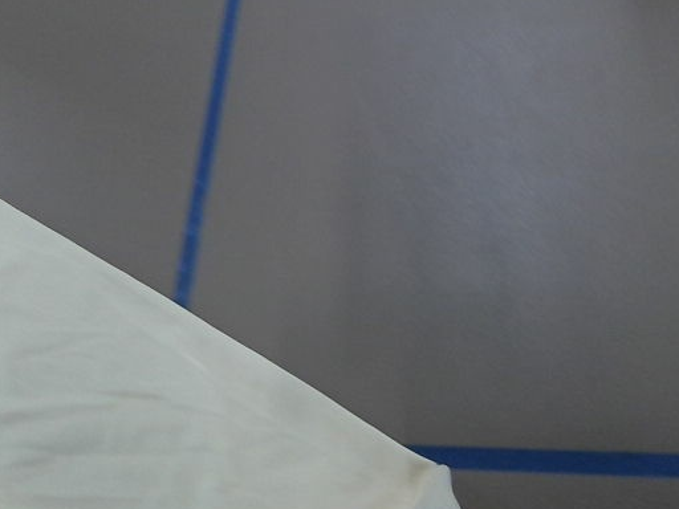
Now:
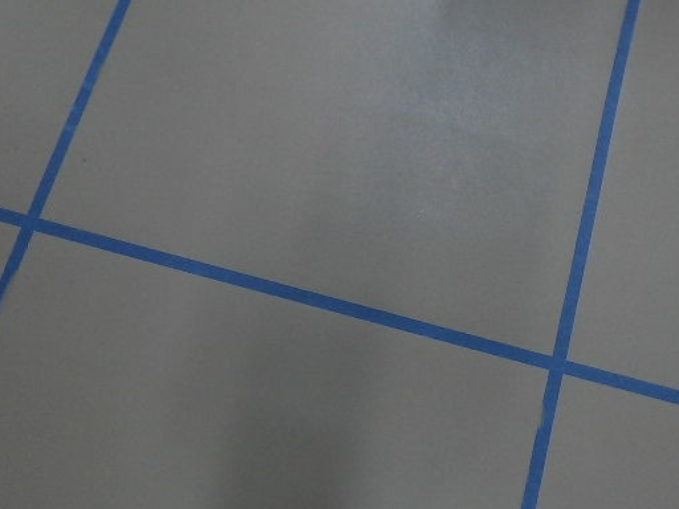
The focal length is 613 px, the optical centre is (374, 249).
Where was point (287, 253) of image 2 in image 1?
[544, 390]
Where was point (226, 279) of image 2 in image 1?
[462, 455]
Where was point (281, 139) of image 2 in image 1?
[475, 223]
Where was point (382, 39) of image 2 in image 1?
[566, 56]
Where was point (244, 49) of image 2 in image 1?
[383, 121]
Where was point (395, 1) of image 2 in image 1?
[565, 8]
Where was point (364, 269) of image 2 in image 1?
[677, 385]
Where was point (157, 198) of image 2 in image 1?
[321, 353]
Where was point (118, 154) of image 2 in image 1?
[250, 305]
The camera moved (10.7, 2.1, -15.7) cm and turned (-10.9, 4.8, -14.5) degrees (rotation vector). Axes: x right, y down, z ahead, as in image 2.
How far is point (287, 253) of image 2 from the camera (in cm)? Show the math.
Same point in image 1: (544, 390)
Lens distortion: small
Corrected for the turn = (544, 390) rotated by (10.9, -4.8, 14.5) degrees = (462, 300)
Shift in x = 462 - 287 = 175 px
Pixels from centre = 462 - 374 = 88 px
Depth = (focal length · move right - pixels from centre · move ahead) / shift = (613 · 10.7 - 88 · (-15.7)) / 175 = (6559.1 - (-1381.6)) / 175 = 7940.7 / 175 = 45.4 cm
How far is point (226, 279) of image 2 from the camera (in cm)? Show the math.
Same point in image 1: (462, 455)
Lens distortion: small
Corrected for the turn = (462, 455) rotated by (10.9, -4.8, 14.5) degrees = (370, 340)
Shift in x = 370 - 226 = 144 px
Pixels from centre = 370 - 374 = -4 px
Depth = (focal length · move right - pixels from centre · move ahead) / shift = (613 · 10.7 - (-4) · (-15.7)) / 144 = (6559.1 - 62.8) / 144 = 6496.3 / 144 = 45.1 cm
